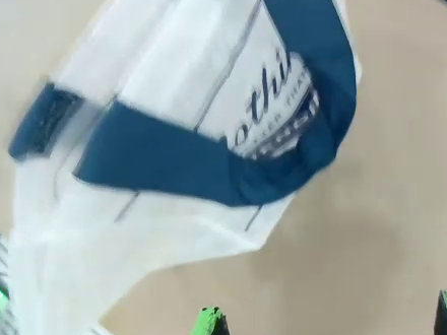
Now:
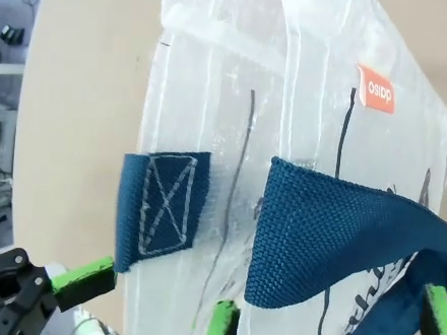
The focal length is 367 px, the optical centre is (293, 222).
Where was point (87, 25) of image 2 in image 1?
out of view
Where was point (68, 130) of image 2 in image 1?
[30, 24]
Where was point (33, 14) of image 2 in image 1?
out of view
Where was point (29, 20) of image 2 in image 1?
out of view
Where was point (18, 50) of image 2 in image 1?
out of view
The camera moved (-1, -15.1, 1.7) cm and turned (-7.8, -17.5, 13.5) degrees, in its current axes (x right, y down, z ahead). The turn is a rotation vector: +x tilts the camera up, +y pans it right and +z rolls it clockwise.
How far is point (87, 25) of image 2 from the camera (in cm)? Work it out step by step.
In image 1: out of view, so can't triangulate
Estimated depth ~ 43.9 cm
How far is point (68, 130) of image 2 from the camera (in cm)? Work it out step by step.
In image 1: (30, 24)
Lens distortion: too large to triangulate
Estimated depth ~ 48.9 cm
